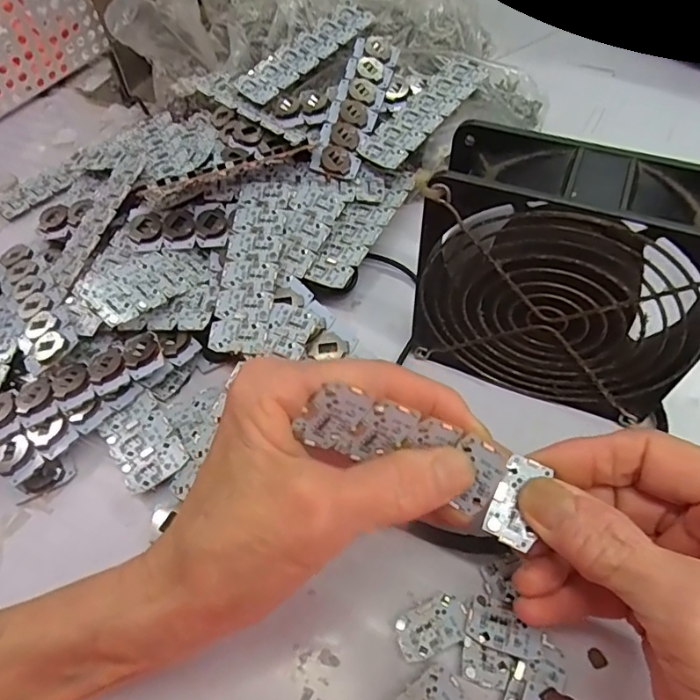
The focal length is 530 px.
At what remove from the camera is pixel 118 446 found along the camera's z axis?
9.88 inches

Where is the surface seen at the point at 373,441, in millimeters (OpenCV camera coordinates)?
(8, 30, 175)

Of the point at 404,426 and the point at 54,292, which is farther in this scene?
the point at 54,292

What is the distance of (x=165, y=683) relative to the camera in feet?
0.660

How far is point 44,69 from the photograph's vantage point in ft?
1.524

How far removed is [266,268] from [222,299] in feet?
0.094

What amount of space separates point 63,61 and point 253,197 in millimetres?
317

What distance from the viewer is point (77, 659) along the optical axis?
0.161 m

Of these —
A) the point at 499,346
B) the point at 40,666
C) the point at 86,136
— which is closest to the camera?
the point at 40,666

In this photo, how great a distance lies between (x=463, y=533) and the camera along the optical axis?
0.231 metres

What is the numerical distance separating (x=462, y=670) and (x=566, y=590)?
54 millimetres

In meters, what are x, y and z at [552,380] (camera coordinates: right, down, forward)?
(0.098, 0.015, 0.254)

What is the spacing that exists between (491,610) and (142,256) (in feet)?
0.795

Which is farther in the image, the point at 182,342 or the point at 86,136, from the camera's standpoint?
the point at 86,136

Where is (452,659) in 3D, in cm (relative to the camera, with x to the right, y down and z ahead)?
(3.9, 11.8, 20.2)

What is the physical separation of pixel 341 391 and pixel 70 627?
10.9 centimetres

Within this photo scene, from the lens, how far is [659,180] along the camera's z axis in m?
0.192

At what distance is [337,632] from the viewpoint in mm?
213

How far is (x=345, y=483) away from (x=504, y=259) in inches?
4.33

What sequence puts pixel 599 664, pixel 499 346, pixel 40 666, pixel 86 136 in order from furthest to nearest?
1. pixel 86 136
2. pixel 499 346
3. pixel 599 664
4. pixel 40 666

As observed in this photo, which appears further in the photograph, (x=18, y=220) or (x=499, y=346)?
(x=18, y=220)

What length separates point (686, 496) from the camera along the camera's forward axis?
0.166 metres

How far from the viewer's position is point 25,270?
0.306 m
